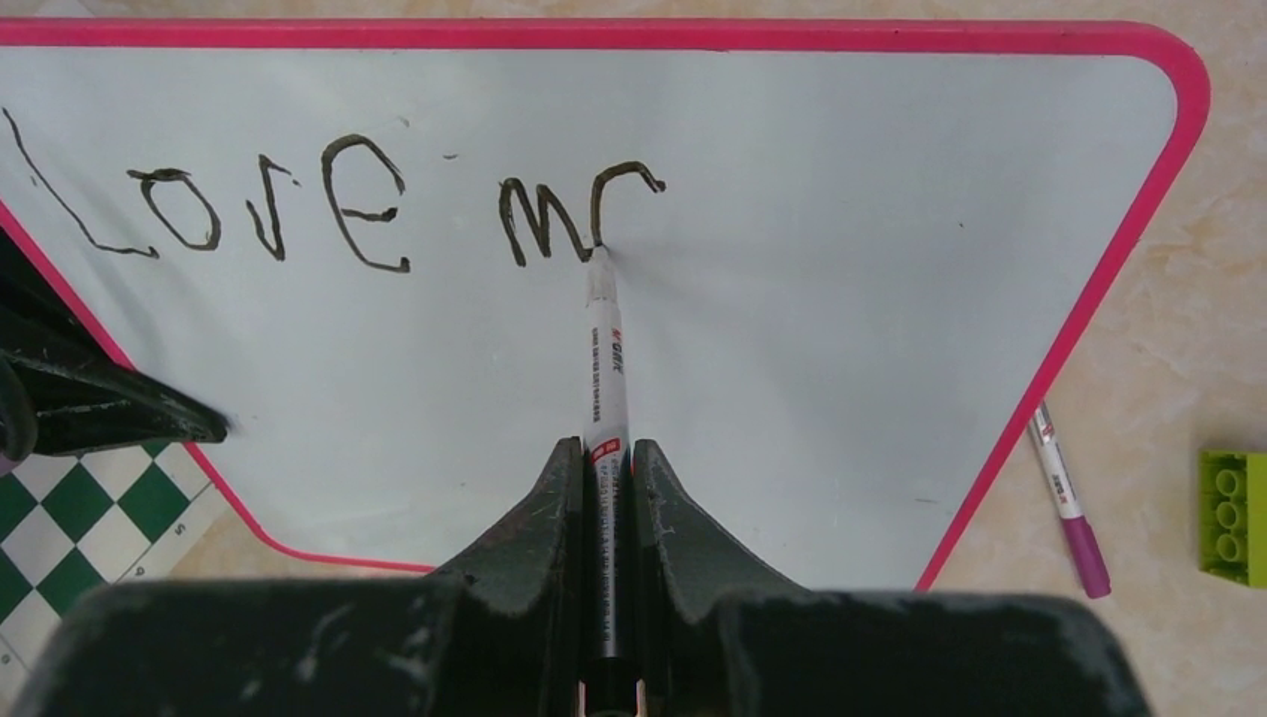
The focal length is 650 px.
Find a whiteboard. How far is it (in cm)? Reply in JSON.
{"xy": [873, 250], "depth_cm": 18.5}
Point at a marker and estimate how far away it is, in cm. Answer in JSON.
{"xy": [1079, 537], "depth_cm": 33.3}
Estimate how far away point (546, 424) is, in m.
0.258
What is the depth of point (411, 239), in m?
0.202
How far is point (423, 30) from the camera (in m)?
0.157
